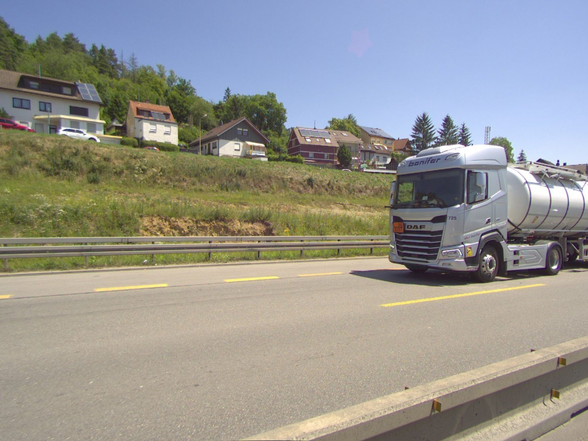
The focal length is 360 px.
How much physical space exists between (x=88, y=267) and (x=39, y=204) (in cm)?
669

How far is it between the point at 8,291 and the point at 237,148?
62819 millimetres

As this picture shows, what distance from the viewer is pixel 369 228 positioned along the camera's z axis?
935 inches

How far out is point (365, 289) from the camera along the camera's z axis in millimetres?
8105

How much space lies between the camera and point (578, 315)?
20.5 ft

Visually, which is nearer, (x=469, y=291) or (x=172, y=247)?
(x=469, y=291)

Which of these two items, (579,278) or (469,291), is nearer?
(469,291)

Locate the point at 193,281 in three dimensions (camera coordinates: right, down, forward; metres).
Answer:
(-2.41, 1.40, 8.53)

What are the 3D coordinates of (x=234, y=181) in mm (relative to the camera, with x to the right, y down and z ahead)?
(-6908, -4311, 41522)

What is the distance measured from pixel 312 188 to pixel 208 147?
27584 millimetres

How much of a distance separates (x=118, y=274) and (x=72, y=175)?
25368 millimetres

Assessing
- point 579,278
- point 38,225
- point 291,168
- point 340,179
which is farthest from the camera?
point 340,179

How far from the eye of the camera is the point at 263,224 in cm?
2020

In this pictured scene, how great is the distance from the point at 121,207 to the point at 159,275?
28.5 feet

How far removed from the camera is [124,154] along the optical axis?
3471cm

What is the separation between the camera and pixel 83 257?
1066 cm

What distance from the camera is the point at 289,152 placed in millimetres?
78188

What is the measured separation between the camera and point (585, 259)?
16.7 metres

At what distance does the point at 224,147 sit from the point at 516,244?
59.9 metres

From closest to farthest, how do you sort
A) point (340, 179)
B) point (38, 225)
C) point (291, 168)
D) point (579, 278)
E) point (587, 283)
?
point (587, 283) < point (579, 278) < point (38, 225) < point (291, 168) < point (340, 179)

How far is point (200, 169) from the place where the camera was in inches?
1575

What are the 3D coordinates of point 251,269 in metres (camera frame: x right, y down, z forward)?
(-1.28, 1.41, 10.74)

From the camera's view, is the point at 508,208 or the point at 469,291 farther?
the point at 508,208
